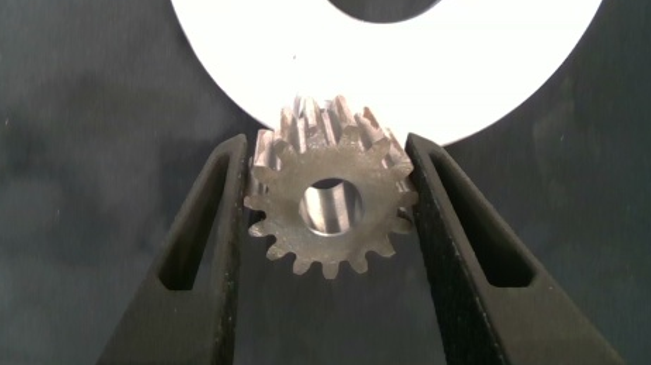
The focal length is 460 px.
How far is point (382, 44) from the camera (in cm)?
14.4
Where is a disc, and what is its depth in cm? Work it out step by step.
Location: (248, 16)
Edge pixels: (183, 30), (585, 30)
Apparent span = 585 - 183 = 402 px
Physical span ≈ 12.5 cm
Depth = focal length * physical span / apparent span = 460 * 12.5 / 402 = 14.3 cm
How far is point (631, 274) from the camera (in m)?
0.180
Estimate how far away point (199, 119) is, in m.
0.165
